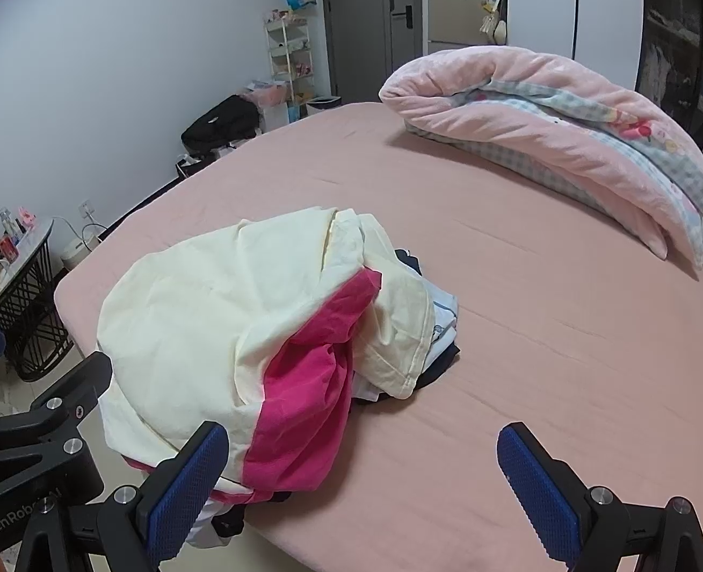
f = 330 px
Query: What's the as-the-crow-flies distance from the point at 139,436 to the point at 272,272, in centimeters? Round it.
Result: 18cm
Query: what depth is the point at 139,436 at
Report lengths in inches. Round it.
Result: 8in
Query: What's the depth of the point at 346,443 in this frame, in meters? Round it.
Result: 0.32m
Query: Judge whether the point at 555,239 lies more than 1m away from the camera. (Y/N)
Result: N
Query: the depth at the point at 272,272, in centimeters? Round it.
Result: 29cm
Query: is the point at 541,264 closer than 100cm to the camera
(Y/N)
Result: Y
